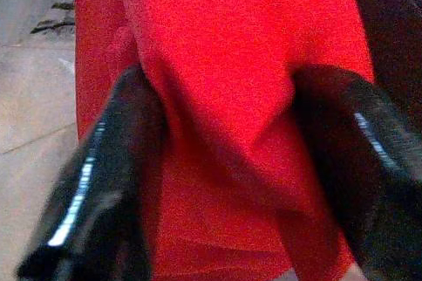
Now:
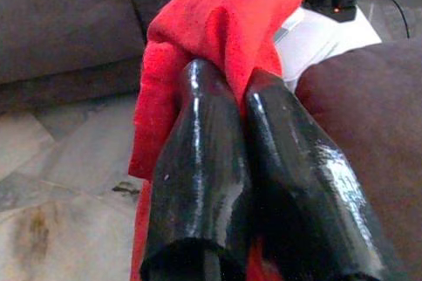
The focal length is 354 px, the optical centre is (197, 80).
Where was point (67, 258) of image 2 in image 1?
[0, 109]
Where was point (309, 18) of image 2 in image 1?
out of view
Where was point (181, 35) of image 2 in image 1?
moved
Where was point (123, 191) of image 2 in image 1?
[43, 30]
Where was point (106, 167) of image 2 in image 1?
[18, 16]
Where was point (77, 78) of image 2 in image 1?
out of view
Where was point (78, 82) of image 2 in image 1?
out of view
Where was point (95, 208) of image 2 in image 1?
[16, 55]
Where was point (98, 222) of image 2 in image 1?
[24, 66]
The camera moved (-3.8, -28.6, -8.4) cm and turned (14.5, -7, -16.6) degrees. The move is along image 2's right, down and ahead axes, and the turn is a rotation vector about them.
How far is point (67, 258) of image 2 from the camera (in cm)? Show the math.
Same point in image 1: (0, 109)
Lens distortion: small
Without the rotation = (0, 109) rotated by (-14.5, 7, 16.6) degrees = (35, 146)
Shift in y = 146 - 258 = -112 px
Pixels from centre = 146 - 80 = 66 px
Depth = (focal length × move down - pixels from centre × move ahead) / shift = (354 × (-28.6) - 66 × (-8.4)) / (-112) = (-10124.4 - (-554.4)) / (-112) = -9570 / (-112) = 85.4 cm
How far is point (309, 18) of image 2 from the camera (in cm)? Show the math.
Same point in image 1: out of view, so can't triangulate
Depth by eye ≈ 73.3 cm
